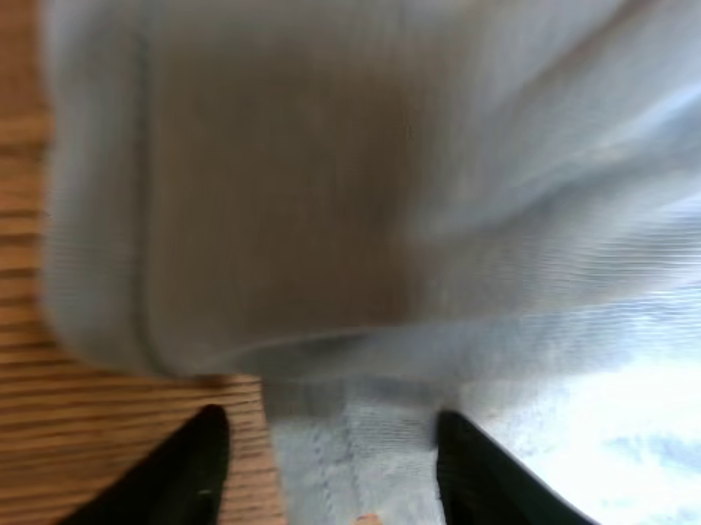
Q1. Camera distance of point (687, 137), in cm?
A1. 10 cm

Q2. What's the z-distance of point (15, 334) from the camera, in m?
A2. 0.10 m

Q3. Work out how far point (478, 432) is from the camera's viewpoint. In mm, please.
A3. 82 mm

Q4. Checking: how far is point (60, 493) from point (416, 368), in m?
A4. 0.09 m

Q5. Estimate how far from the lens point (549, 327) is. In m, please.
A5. 0.11 m

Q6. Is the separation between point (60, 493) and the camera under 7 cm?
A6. No

